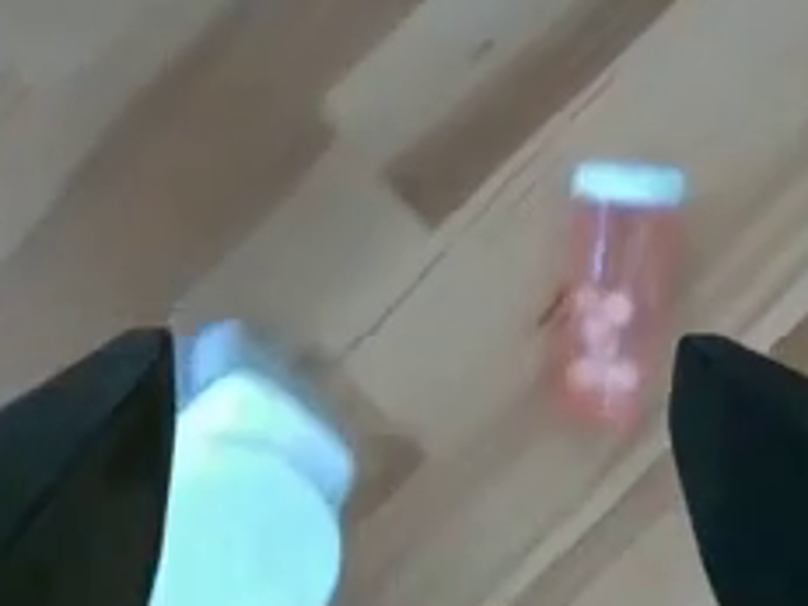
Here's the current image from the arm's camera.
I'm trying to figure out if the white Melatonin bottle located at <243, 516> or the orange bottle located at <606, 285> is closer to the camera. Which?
white Melatonin bottle
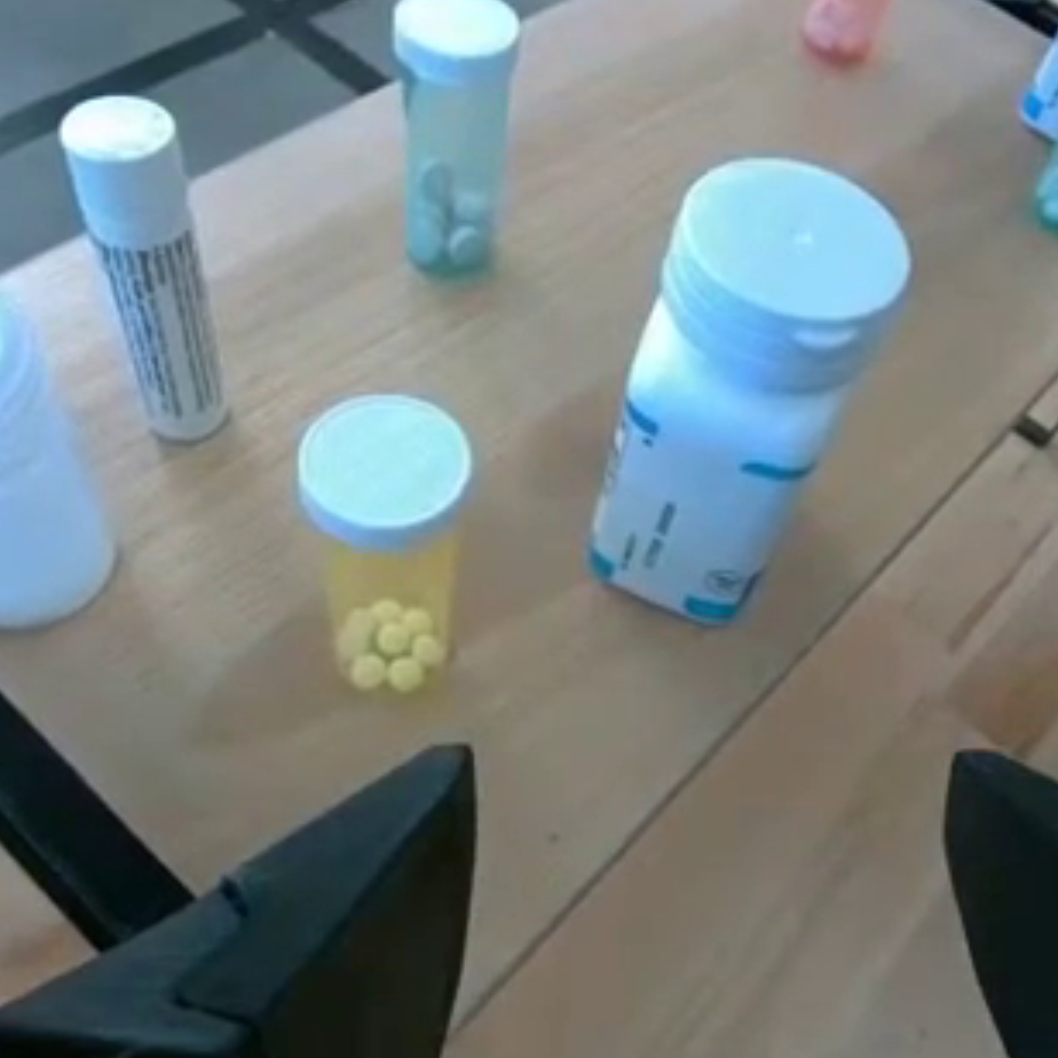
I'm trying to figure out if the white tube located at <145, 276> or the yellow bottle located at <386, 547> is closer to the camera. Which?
yellow bottle
